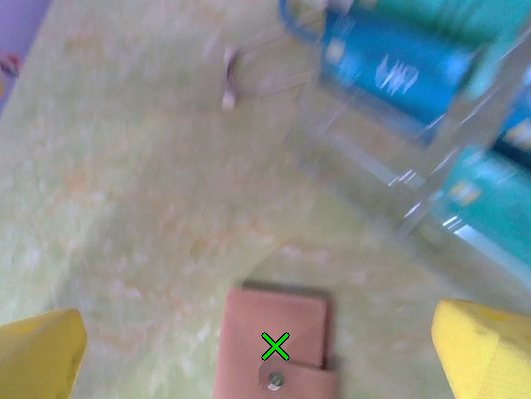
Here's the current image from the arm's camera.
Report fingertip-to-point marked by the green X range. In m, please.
0.161 m.
